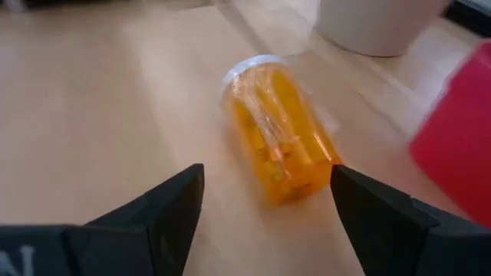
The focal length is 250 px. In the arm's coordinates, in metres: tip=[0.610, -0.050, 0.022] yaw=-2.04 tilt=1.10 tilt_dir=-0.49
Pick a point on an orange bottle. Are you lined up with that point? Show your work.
Orange bottle: pixel (280, 132)
Where the gripper would land if it went straight down: (262, 208)
Offset right in the picture ≈ 0.006 m
Offset up in the picture ≈ 0.023 m
Picture right, in the arm's axes = (cos(yaw), sin(yaw)) = (cos(-2.04), sin(-2.04)) = (-0.452, -0.892)
Picture up, in the arm's axes = (-sin(yaw), cos(yaw)) = (0.892, -0.452)
Move = offset right · picture right + offset up · picture up = 0.006 · (-0.452, -0.892) + 0.023 · (0.892, -0.452) = (0.018, -0.016) m
Goal = tip + move = (0.610, -0.050) + (0.018, -0.016) = (0.628, -0.066) m
Length of the move = √(0.018² + (-0.016)²) = 0.024 m
Lined up (within 0.02 m)? 0.024 ≥ 0.02, so no
